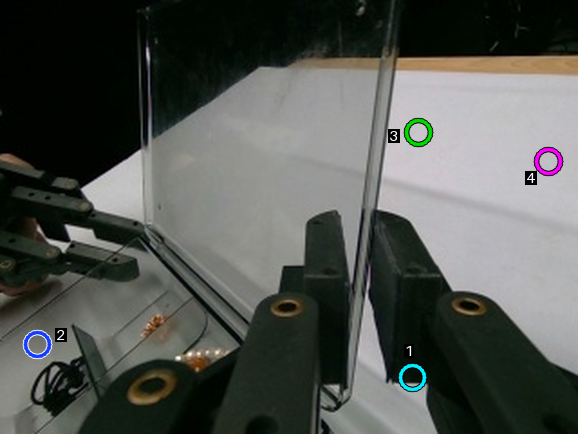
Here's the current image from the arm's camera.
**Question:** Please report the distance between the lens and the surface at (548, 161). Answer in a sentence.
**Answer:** The estimated depth of the surface at (548, 161) from the camera is 21.4 cm.

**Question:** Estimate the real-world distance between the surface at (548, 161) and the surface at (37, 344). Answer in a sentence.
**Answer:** In the real scene, the surface at (548, 161) and the surface at (37, 344) are separated by 31.0 cm, point to point.

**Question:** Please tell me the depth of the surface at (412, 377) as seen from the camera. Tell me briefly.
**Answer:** The depth of the surface at (412, 377) is 7.6 cm.

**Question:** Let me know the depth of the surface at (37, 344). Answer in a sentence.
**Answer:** From the lens, the surface at (37, 344) is about 23.4 cm away.

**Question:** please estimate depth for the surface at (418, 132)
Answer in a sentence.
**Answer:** The estimated depth of the surface at (418, 132) from the camera is 29.2 cm.

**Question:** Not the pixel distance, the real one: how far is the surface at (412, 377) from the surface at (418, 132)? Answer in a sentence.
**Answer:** The distance of the surface at (412, 377) from the surface at (418, 132) is about 24.8 cm.

